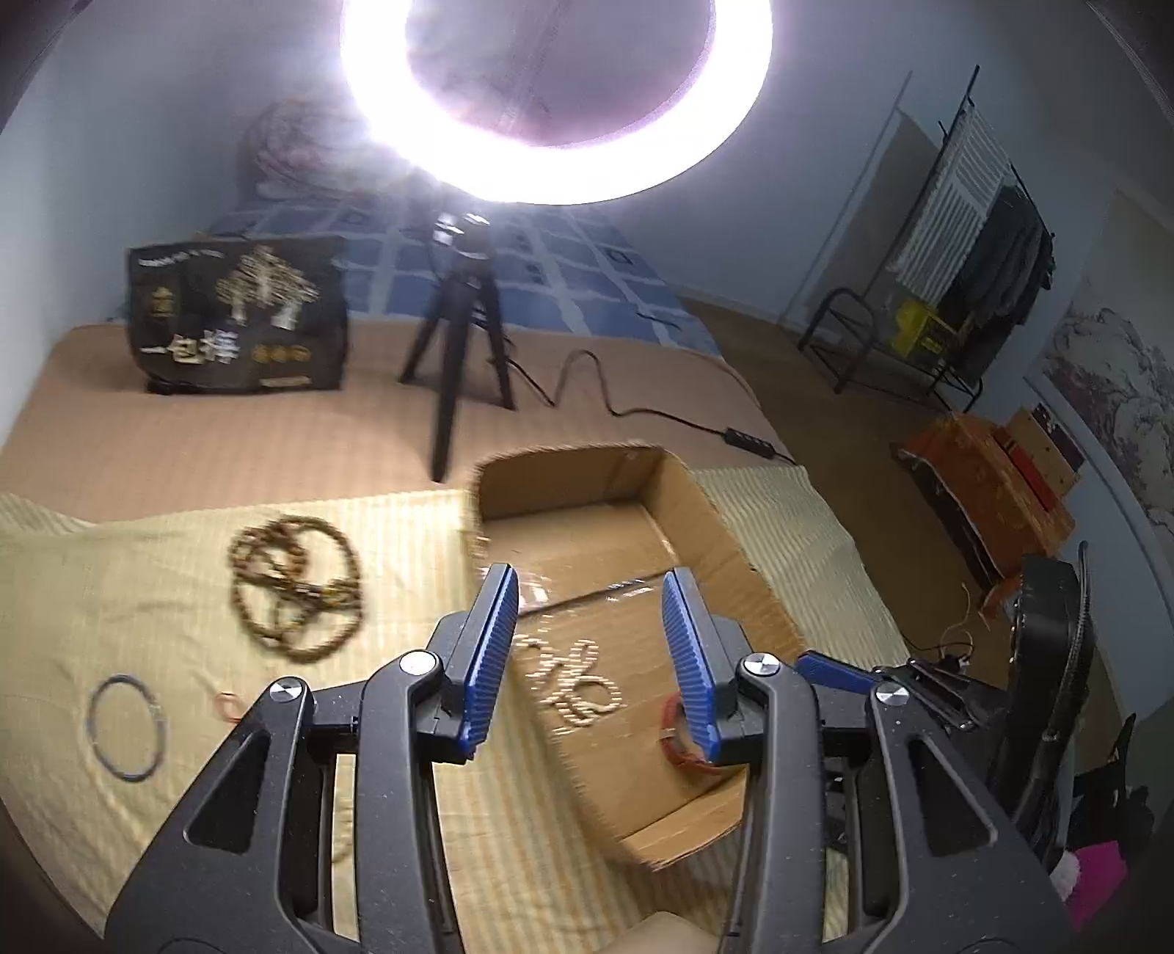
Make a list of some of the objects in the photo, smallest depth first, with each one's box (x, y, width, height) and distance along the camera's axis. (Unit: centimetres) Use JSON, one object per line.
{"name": "red bracelet", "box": [660, 693, 66, 81], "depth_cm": 23.9}
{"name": "brown beaded necklace", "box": [229, 515, 134, 148], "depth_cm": 24.9}
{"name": "white beaded necklace", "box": [514, 636, 110, 91], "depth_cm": 27.7}
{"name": "black tripod", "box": [399, 214, 116, 269], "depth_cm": 30.6}
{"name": "open cardboard box", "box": [471, 445, 335, 424], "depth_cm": 34.8}
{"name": "yellow bag", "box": [890, 299, 68, 69], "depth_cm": 166.5}
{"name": "metal clothes rack", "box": [798, 65, 245, 347], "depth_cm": 183.5}

